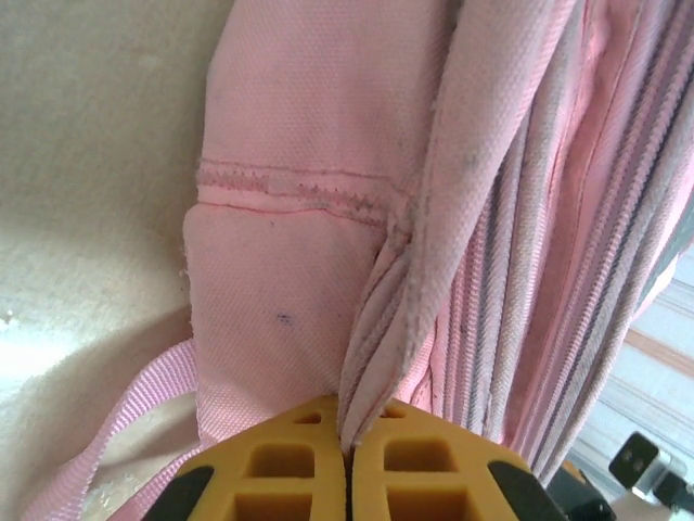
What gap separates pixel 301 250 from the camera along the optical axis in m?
0.084

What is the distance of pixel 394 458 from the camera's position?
0.073 meters

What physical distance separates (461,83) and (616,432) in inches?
32.12

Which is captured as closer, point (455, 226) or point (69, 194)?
point (455, 226)

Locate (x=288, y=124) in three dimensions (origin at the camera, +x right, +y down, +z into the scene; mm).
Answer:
(-11, -26, 82)

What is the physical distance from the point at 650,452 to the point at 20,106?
1.342 feet

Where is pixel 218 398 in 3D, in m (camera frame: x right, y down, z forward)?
(-0.030, 0.033, 0.102)

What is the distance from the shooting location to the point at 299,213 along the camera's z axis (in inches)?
3.31

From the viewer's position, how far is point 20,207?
8.0 cm

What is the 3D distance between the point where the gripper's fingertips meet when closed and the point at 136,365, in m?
0.063

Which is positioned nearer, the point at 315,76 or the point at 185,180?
the point at 315,76

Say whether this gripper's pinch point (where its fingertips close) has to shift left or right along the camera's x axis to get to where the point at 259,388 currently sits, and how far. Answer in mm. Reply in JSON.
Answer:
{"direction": "left", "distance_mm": 21}

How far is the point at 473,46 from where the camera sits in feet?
0.199

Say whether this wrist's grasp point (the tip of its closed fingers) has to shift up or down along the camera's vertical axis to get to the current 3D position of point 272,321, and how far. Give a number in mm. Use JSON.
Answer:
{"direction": "up", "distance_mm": 22}

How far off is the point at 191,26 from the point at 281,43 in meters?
0.022

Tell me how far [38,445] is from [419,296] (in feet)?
0.345

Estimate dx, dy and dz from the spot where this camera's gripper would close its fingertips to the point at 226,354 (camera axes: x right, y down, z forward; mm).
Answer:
(-29, -13, 4)

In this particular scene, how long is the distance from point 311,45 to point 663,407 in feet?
2.707

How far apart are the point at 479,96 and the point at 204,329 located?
75 millimetres

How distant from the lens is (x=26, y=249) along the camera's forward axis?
0.084 meters

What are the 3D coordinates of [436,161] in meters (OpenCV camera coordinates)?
(0.014, -0.015, 0.065)

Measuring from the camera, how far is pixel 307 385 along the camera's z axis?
91 mm

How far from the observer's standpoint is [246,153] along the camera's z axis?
86 millimetres

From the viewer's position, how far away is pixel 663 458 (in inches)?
12.02

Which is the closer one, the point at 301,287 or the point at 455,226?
the point at 455,226
